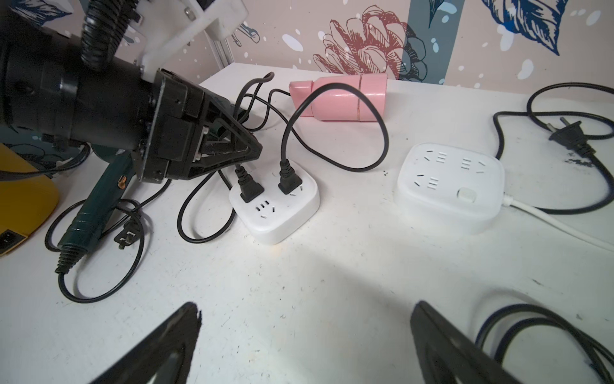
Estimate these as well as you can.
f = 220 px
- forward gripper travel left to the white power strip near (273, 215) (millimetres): 145
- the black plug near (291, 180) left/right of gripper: left
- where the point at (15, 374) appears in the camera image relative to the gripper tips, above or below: below
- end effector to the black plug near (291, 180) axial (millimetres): 171
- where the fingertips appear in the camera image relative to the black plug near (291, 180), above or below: below
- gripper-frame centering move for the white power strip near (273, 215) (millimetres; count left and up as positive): 38, -46
